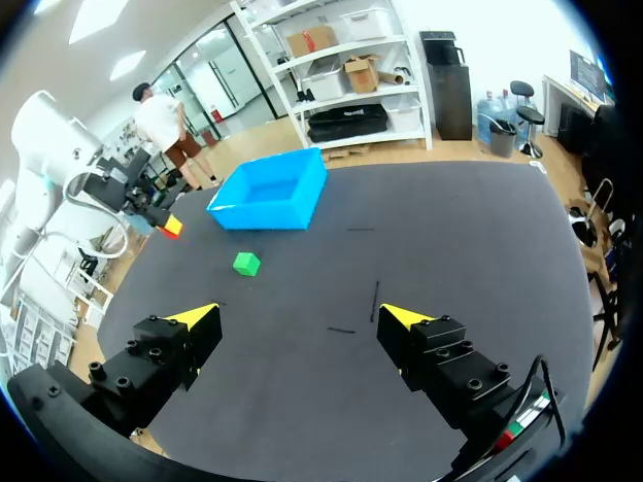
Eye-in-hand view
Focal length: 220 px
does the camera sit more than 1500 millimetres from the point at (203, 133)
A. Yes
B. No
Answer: A
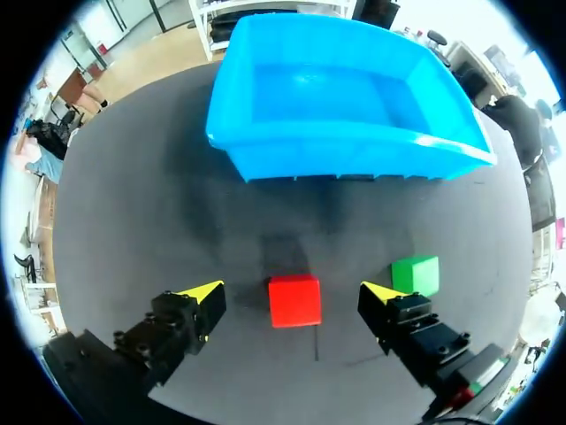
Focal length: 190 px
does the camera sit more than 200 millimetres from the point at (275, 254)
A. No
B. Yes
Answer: A
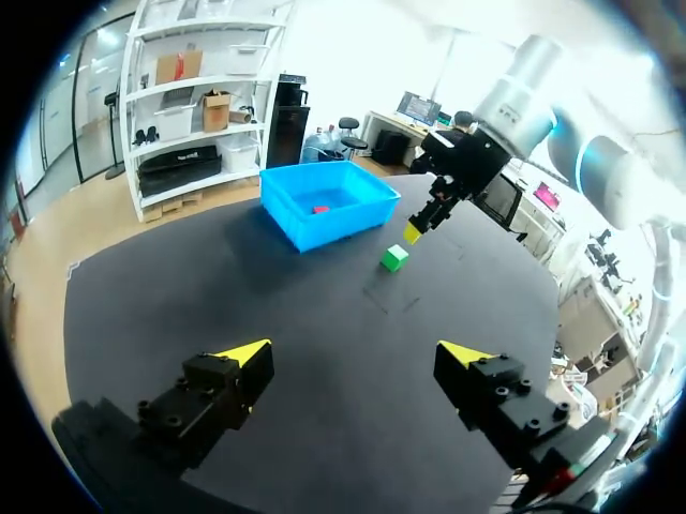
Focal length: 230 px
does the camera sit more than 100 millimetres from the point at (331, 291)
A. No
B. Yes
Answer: B
